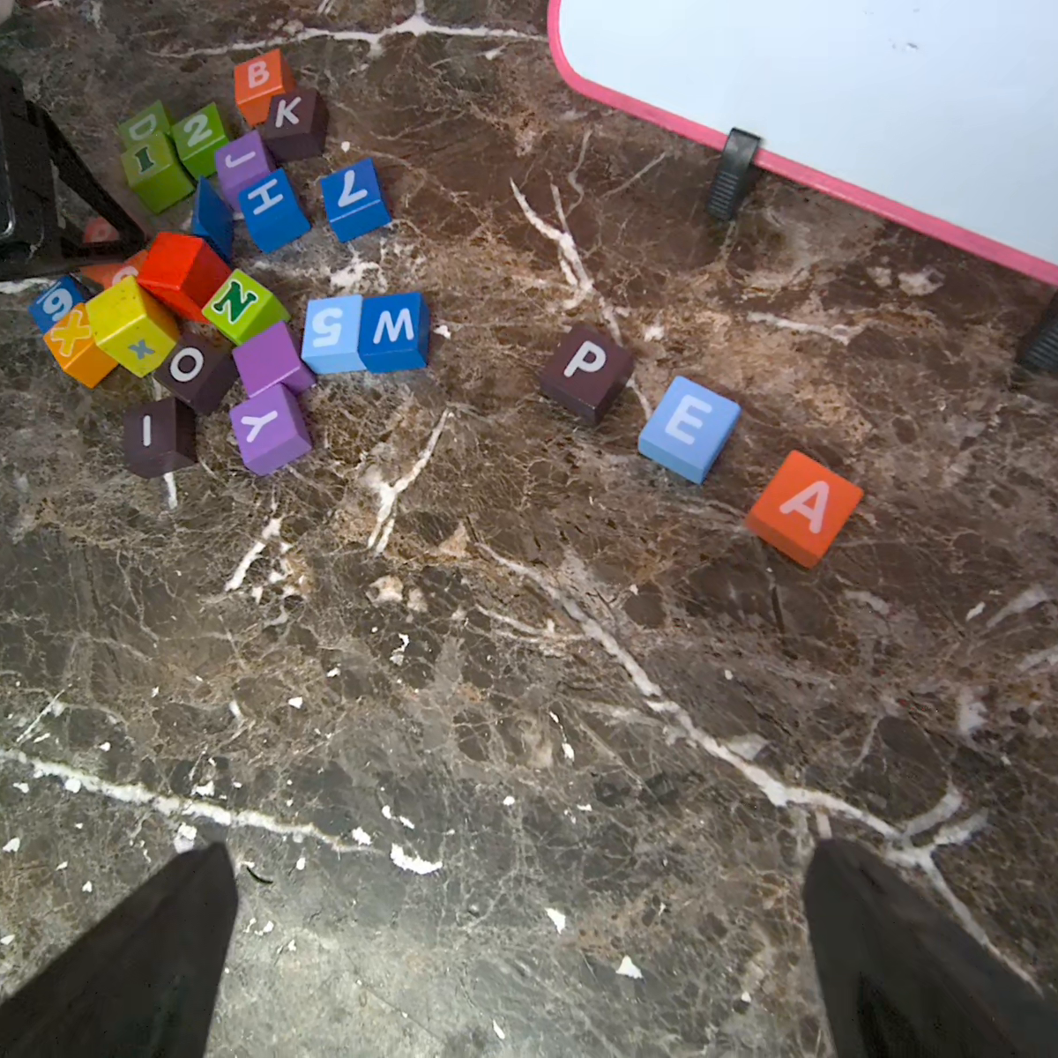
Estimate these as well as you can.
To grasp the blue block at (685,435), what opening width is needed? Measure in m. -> 0.03
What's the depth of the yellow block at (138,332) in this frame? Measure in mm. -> 300
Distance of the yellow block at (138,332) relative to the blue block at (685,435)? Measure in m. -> 0.27
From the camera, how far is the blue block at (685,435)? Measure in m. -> 0.24
